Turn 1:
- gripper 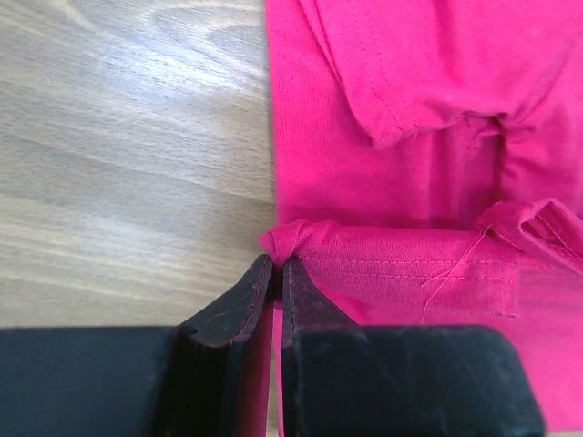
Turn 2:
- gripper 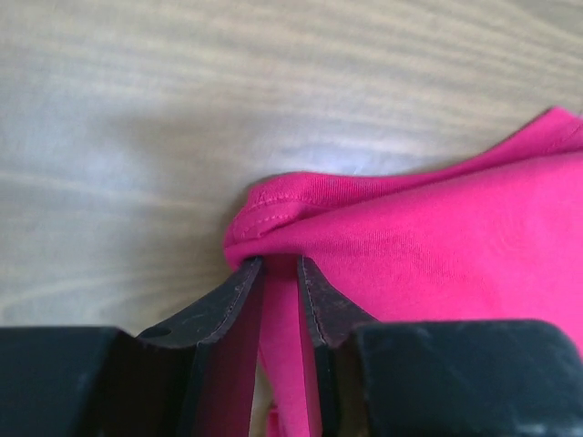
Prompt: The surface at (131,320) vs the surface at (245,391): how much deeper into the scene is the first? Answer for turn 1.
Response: 12 centimetres

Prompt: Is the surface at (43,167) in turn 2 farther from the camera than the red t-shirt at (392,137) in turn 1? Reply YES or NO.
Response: NO

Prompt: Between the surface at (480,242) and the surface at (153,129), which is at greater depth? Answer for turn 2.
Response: The surface at (480,242)

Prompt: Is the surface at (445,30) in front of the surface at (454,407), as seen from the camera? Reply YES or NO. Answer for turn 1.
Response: NO

